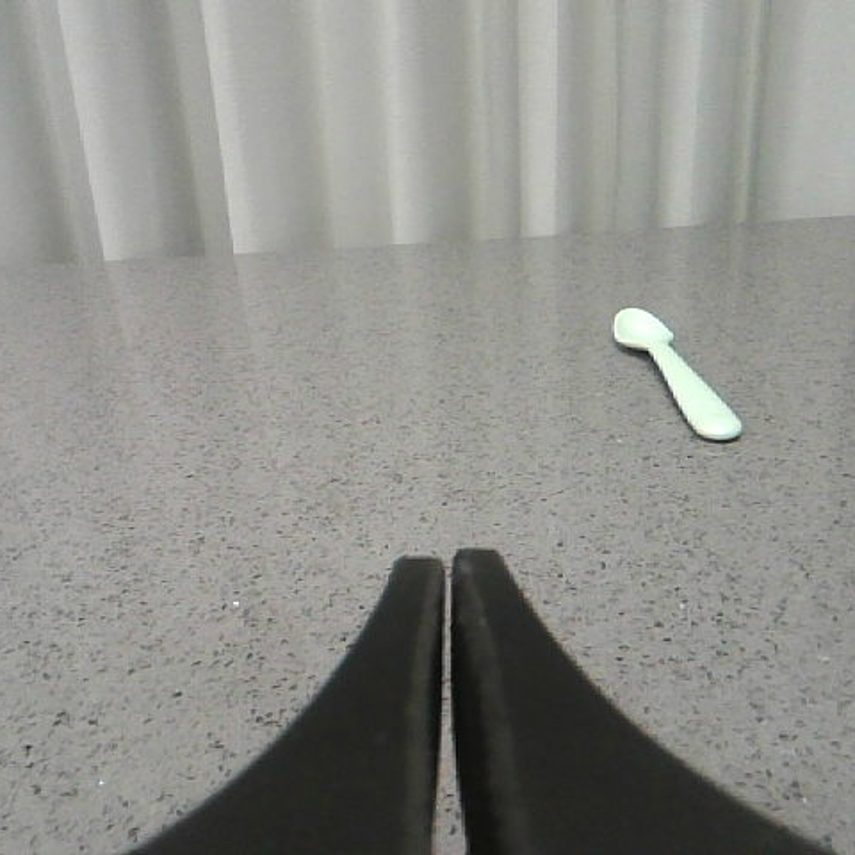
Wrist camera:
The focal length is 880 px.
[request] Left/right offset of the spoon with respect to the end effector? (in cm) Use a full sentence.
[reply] With respect to the gripper tips, the lateral displacement of the spoon is 12.3 centimetres to the right.
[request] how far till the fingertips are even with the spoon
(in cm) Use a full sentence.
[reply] The remaining forward travel before the fingers are even with the spoon is 39.7 centimetres.
